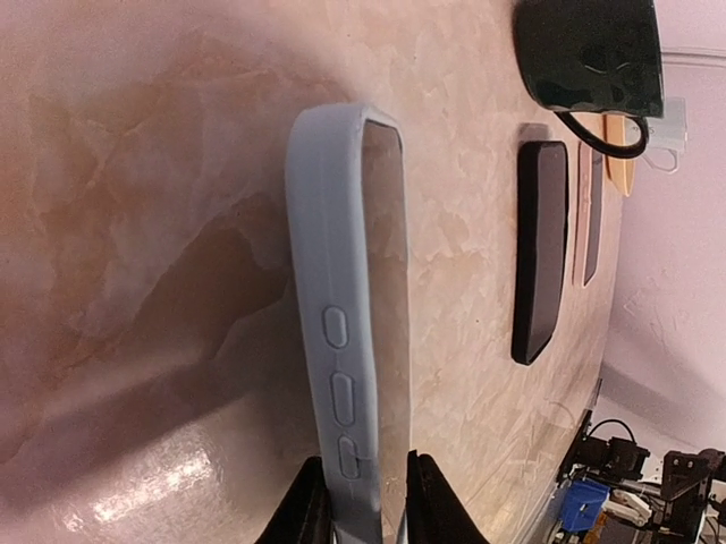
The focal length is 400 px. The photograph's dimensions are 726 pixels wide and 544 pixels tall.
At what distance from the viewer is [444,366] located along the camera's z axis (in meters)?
0.188

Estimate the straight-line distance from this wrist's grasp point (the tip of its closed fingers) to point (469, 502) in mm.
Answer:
225

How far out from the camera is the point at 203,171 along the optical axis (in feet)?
0.286

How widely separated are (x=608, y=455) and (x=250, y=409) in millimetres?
789

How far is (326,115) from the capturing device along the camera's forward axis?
6.2 cm

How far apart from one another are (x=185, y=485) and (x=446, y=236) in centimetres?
13.6

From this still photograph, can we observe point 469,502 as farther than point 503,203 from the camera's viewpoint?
Yes

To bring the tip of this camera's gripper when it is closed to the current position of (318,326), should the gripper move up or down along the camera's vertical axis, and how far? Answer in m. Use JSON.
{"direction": "up", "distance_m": 0.042}

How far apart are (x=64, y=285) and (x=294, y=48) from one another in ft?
0.274

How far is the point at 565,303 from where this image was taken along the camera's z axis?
1.181ft

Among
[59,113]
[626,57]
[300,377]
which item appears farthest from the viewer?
[626,57]

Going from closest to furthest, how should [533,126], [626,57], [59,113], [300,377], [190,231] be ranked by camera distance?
[59,113], [190,231], [300,377], [626,57], [533,126]

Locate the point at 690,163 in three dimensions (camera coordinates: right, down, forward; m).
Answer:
(0.639, -0.214, 0.583)

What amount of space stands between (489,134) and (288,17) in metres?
0.125

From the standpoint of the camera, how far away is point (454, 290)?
18.2 centimetres

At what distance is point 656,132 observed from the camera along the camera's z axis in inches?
17.50

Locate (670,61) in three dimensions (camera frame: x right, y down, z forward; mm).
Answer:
(595, -410, 540)

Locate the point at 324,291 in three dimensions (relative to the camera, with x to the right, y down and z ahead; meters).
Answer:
(-0.006, 0.003, 0.064)

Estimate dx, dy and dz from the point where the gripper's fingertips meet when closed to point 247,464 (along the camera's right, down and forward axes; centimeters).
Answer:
(-3.7, 0.8, 1.5)

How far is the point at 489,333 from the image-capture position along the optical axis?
0.224 meters

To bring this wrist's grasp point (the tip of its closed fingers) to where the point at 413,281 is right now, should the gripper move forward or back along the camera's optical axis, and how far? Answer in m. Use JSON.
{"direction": "forward", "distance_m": 0.061}

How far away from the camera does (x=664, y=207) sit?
2.122 ft

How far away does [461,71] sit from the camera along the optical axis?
16.1 cm

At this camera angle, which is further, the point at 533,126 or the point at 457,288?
the point at 533,126

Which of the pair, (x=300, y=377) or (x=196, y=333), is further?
(x=300, y=377)

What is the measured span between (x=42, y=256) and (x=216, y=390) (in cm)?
5.6

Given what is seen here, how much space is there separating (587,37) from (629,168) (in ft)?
1.569
